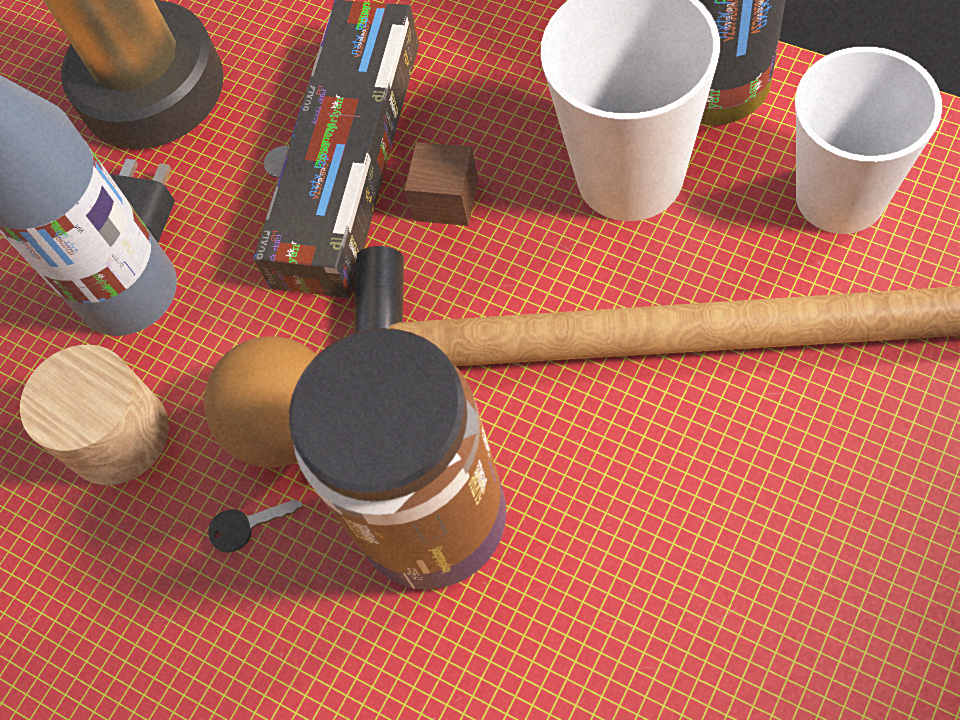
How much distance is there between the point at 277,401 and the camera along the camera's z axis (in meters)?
0.558

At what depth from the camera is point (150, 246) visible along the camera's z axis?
63.1cm

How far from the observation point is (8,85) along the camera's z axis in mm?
515

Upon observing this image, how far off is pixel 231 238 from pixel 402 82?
0.454 ft

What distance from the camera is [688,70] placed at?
0.603 metres

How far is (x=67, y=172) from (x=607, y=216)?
11.27 inches

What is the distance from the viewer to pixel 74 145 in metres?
0.545

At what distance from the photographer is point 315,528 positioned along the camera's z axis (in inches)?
23.38

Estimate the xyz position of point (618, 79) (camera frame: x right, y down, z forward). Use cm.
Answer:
(7.6, -15.3, 63.4)

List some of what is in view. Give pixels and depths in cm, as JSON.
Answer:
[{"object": "cup", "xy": [863, 122], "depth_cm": 61.8}, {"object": "cylinder", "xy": [94, 415], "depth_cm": 57.8}]

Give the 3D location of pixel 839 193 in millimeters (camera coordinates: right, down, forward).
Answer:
(182, -84, 588)

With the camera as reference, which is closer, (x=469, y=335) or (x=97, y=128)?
(x=469, y=335)

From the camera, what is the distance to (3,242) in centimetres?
69.5

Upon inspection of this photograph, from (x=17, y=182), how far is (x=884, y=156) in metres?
0.404

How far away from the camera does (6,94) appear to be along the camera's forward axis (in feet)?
1.677

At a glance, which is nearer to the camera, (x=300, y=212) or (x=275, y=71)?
(x=300, y=212)

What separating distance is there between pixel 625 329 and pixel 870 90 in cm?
17.7

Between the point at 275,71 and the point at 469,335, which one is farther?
the point at 275,71
